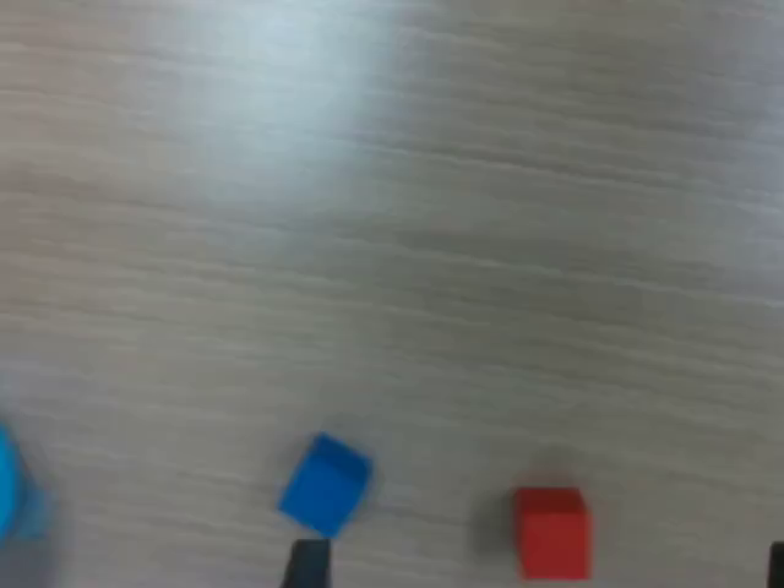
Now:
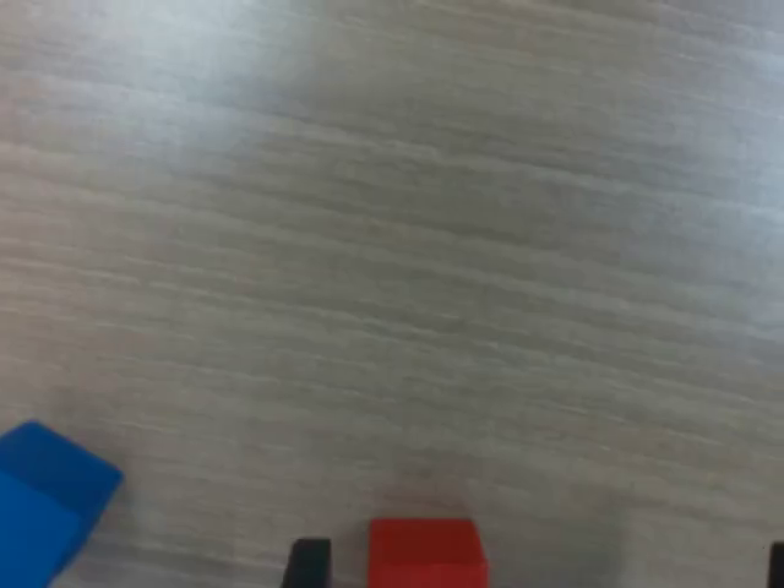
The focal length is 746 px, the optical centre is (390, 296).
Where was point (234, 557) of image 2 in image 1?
[434, 510]
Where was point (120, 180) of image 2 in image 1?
[366, 292]
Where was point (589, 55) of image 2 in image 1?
[647, 210]
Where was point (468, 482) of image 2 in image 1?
[575, 466]
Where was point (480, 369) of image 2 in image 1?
[582, 398]
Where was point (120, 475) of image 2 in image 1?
[373, 462]
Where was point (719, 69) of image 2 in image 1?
[729, 215]
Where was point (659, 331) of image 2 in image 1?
[694, 374]
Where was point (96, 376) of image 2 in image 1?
[353, 405]
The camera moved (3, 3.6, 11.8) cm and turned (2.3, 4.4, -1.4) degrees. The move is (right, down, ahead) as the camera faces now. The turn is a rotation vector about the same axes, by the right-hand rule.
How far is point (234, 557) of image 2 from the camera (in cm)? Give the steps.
Same point in image 1: (434, 510)
Lens distortion: small
Without the rotation = (434, 510) rotated by (-2.3, -4.4, 1.4) degrees = (371, 543)
Parallax in x = 371 − 234 = 137 px
Pixels from centre = 371 − 390 = -19 px
Depth = (focal length × move right − pixels from centre × move ahead) ÷ parallax = (746 × 3 − (-19) × 11.8) ÷ 137 = (2238 − (-224.2)) ÷ 137 = 2462.2 ÷ 137 = 18.0 cm
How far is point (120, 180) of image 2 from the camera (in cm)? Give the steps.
Same point in image 1: (366, 292)
Lens distortion: small
Without the rotation = (366, 292) rotated by (-2.3, -4.4, 1.4) degrees = (308, 321)
Parallax in x = 308 − 120 = 188 px
Pixels from centre = 308 − 390 = -82 px
Depth = (focal length × move right − pixels from centre × move ahead) ÷ parallax = (746 × 3 − (-82) × 11.8) ÷ 188 = (2238 − (-967.6)) ÷ 188 = 3205.6 ÷ 188 = 17.1 cm
